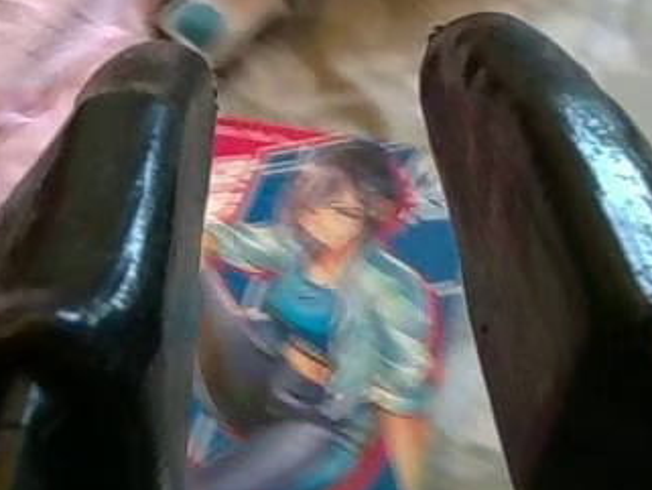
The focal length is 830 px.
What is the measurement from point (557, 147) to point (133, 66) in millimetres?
43

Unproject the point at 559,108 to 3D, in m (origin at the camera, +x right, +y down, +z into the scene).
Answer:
(0.020, -0.012, 0.070)

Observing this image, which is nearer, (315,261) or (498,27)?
(498,27)

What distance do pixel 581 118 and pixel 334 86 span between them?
0.330 m

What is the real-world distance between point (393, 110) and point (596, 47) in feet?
0.377

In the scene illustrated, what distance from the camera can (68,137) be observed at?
0.071 meters

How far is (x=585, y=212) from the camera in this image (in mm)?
63

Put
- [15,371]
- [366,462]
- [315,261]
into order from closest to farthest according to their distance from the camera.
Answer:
[15,371] < [366,462] < [315,261]

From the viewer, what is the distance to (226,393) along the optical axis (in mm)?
290

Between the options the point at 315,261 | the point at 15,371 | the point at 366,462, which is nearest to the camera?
the point at 15,371

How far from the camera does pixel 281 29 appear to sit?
41.4cm

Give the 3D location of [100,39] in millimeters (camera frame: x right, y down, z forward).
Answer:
(-108, -97, 380)

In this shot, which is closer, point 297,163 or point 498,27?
point 498,27

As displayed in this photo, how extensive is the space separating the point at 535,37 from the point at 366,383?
218 mm

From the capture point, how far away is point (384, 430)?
0.278m

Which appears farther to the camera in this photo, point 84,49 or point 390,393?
point 84,49

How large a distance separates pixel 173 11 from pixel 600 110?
0.353 meters

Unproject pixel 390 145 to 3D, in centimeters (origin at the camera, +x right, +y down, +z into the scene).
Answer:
(2.7, -4.3, 35.1)

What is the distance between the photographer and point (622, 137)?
2.70 inches

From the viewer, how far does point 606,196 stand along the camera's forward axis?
0.209ft

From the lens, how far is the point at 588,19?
16.59 inches

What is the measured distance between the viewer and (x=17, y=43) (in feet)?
1.218

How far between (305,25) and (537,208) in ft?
1.213
